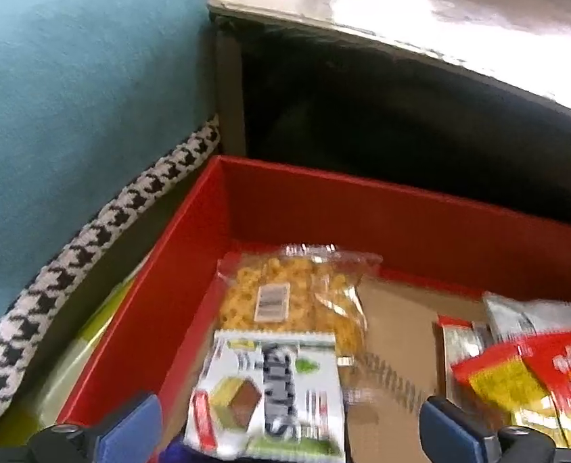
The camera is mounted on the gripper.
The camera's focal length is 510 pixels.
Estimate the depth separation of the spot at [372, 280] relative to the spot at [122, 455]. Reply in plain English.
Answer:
Approximately 21.1 centimeters.
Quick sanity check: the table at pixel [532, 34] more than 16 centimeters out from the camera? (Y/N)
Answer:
Y
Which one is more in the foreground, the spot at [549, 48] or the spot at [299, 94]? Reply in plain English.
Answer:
The spot at [549, 48] is closer to the camera.
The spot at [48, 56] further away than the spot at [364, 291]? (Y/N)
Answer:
N
